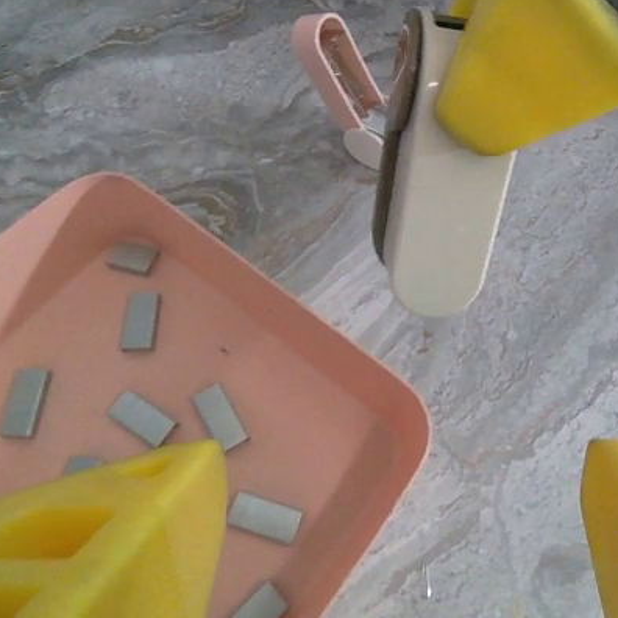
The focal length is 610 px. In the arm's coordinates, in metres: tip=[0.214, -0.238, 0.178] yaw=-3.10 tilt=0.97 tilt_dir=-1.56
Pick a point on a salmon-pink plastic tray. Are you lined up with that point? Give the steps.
Salmon-pink plastic tray: pixel (337, 429)
Spot straight below the gripper: (385, 546)
Error right in the image: about -0.020 m
Error up in the image: about 0.043 m
Image right, in the arm's axes = (cos(yaw), sin(yaw)) = (cos(-3.10), sin(-3.10)) = (-0.999, -0.042)
Image up, in the arm's axes = (-sin(yaw), cos(yaw)) = (0.042, -0.999)
Move = error right * image right + error up * image up = -0.020 * (-0.999, -0.042) + 0.043 * (0.042, -0.999) = (0.022, -0.042) m
New position = tip + move = (0.214, -0.238) + (0.022, -0.042) = (0.236, -0.280) m
Distance to move = sqrt(0.022^2 + (-0.042)^2) = 0.047 m
Lined up (within 0.02 m)? 0.047 >= 0.02, so no
